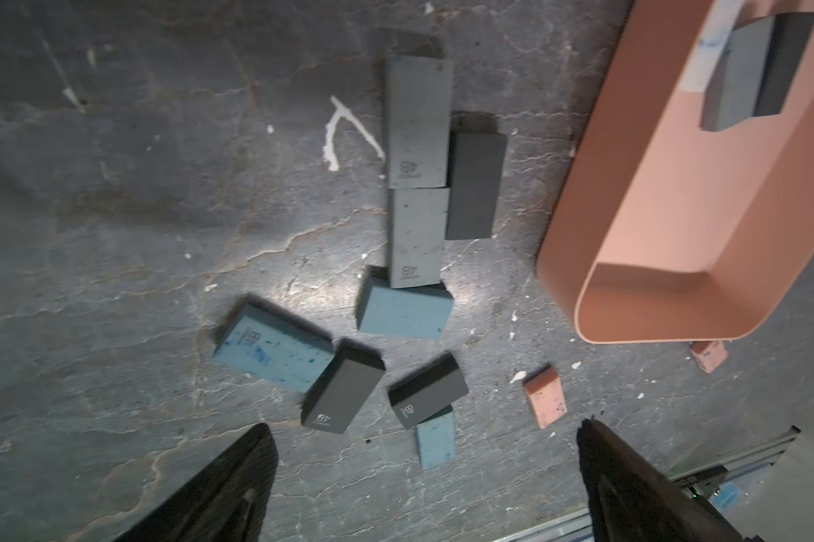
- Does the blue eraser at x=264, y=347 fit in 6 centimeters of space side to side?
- yes
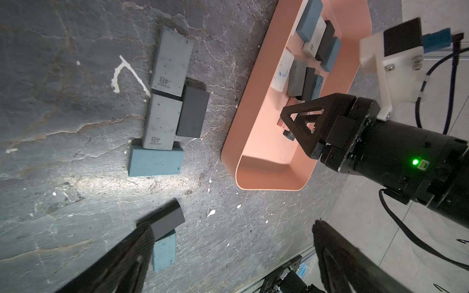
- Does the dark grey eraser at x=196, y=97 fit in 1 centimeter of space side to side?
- no
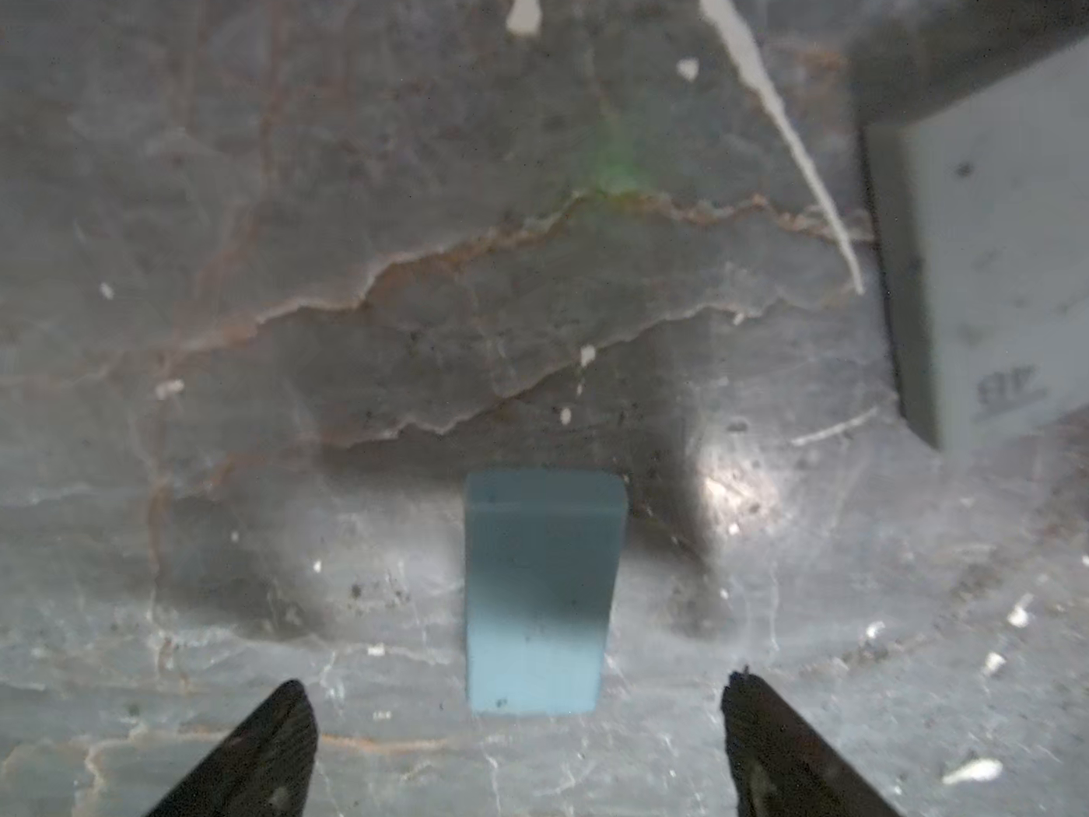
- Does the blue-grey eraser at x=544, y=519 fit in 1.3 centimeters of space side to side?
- no
